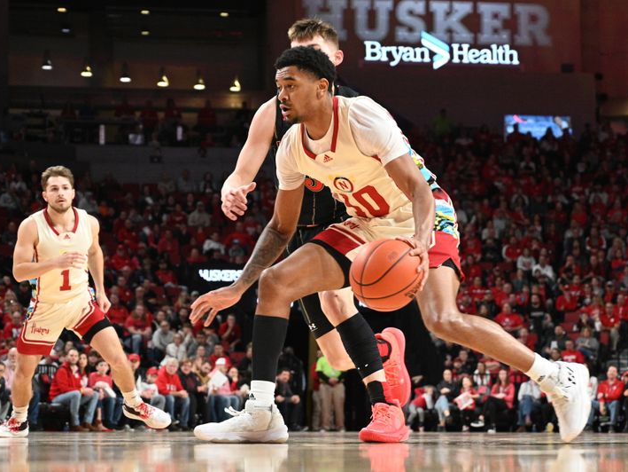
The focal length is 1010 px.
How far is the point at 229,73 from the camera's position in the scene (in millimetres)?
28642

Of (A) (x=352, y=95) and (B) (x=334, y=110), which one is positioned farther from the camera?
(A) (x=352, y=95)

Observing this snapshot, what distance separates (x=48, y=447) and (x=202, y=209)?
14.6m

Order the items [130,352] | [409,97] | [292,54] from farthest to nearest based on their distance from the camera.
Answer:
[409,97] → [130,352] → [292,54]

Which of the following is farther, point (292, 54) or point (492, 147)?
point (492, 147)

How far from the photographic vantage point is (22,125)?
23.1m

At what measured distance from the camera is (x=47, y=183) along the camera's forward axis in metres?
6.54

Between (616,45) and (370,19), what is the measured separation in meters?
6.79

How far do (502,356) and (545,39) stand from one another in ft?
76.0

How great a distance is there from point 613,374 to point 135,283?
7411 mm

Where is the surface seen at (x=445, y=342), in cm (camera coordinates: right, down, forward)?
(198, 160, 1523)

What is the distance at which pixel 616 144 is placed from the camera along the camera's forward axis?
2288cm

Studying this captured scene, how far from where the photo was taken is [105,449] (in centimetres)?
431

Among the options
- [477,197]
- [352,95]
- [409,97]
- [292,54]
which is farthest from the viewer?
[409,97]

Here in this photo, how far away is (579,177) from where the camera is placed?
21.4 metres

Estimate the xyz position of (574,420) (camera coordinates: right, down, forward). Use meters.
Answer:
(1.14, 0.81, 4.45)

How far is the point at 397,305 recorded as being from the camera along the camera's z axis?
3929 millimetres

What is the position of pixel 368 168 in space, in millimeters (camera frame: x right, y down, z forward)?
(237, -293, 4394)

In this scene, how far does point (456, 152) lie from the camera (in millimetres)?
22639

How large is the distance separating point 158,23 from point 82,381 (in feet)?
59.6

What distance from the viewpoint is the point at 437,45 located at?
1003 inches

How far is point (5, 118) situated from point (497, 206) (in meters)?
11.3

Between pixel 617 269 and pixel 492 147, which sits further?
pixel 492 147
